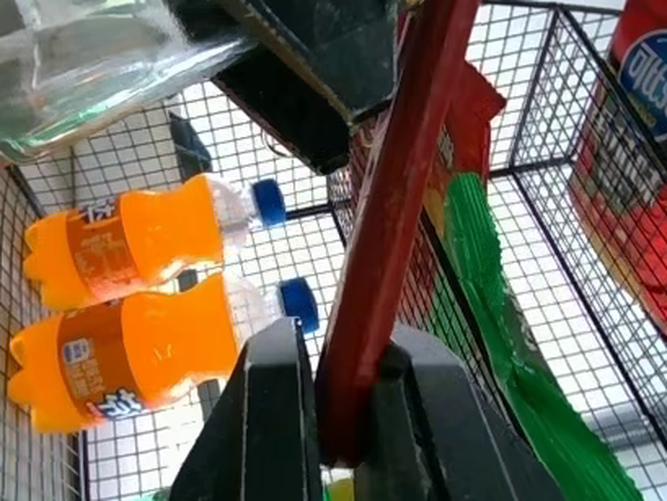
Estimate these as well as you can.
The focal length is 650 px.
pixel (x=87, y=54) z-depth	8.6 centimeters
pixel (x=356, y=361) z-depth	7.9 centimeters
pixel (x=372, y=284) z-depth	8.0 centimeters
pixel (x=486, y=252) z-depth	20.7 centimeters
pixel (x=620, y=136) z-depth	36.3 centimeters
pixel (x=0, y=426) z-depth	29.2 centimeters
